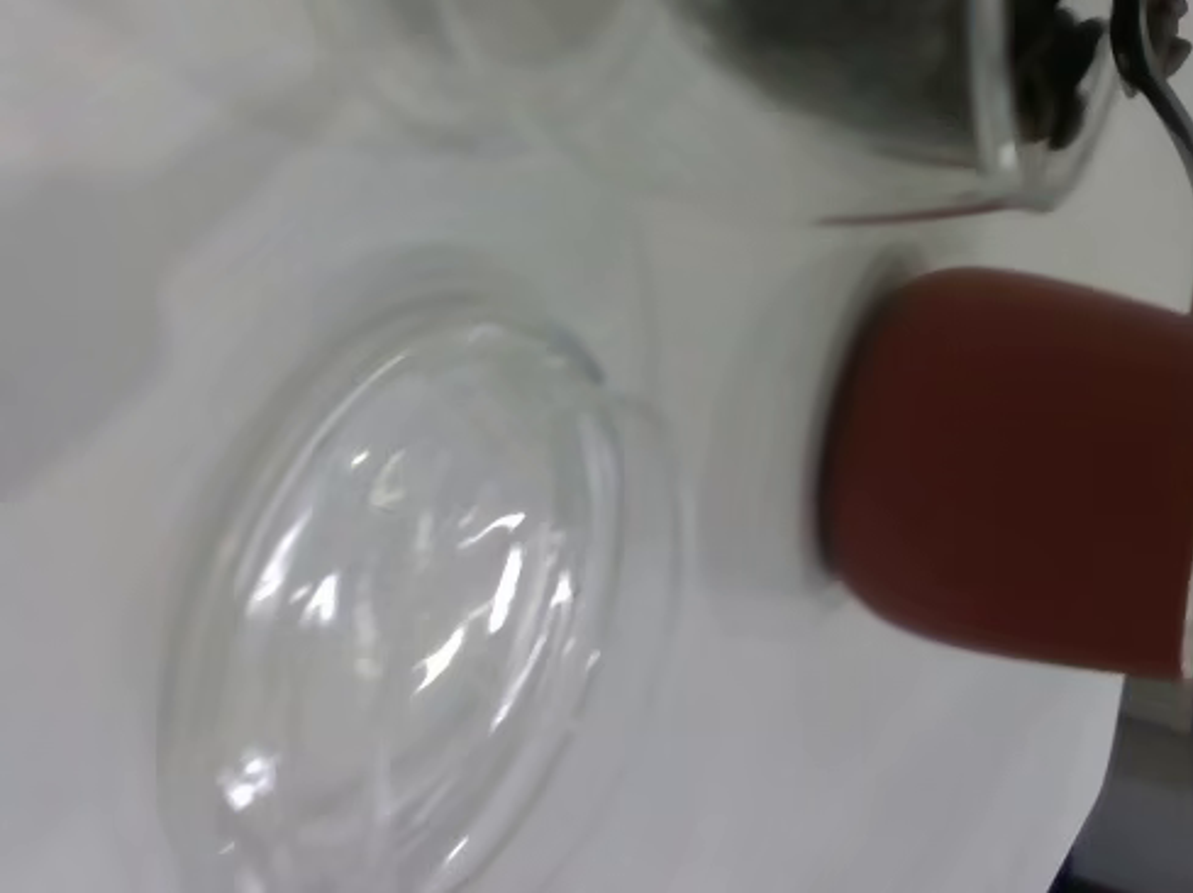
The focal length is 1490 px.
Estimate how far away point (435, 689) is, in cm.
22.0
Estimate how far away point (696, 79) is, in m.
0.259
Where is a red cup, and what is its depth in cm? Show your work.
Pixel: (1021, 508)
Opposite edges: (995, 653), (1068, 287)
Apparent span = √((1068 - 995)² + (653 - 287)²) = 373 px
Actual span ≈ 8.7 cm
Distance from the camera = focal length × actual span / apparent span = 1490 × 8.7 / 373 = 34.8 cm
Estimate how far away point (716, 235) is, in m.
0.279
